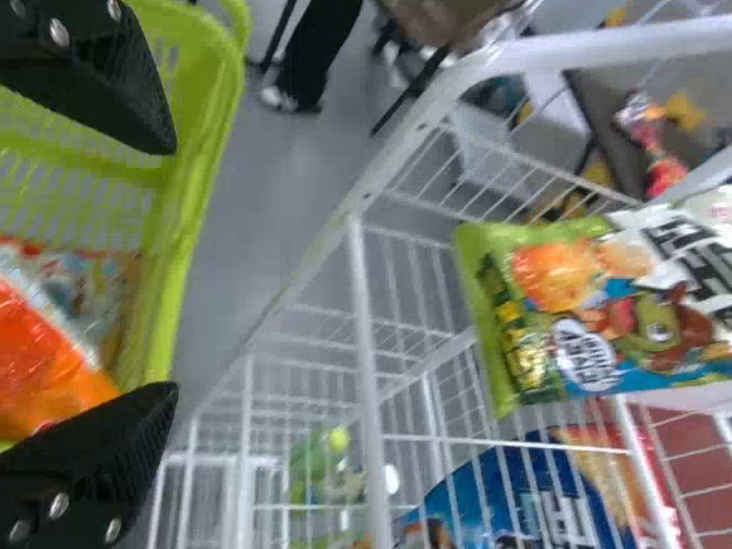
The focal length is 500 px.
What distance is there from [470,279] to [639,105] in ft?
4.104

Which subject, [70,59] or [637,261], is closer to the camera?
[70,59]

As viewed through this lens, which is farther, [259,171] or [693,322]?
[259,171]

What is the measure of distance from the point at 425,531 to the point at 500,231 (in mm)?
265

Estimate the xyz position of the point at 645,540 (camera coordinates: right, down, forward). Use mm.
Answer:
(207, 198, 368)

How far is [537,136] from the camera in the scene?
2.013 m

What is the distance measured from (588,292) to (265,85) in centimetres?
178.9

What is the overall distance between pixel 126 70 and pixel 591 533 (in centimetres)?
41.4

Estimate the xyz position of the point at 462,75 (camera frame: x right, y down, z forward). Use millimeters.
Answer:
(58, -119, 293)

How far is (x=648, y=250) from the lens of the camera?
35.4 centimetres

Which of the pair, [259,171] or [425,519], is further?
[259,171]

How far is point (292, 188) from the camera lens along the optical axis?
1675 mm

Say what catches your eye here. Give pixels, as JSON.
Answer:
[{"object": "basket", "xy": [198, 217]}, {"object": "orange bag", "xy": [22, 356]}]

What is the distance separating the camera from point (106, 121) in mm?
143

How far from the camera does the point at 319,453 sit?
74.4 cm

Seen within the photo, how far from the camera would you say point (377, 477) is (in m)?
0.286

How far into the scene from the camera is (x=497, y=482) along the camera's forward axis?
0.420 m

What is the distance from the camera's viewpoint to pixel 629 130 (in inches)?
51.53
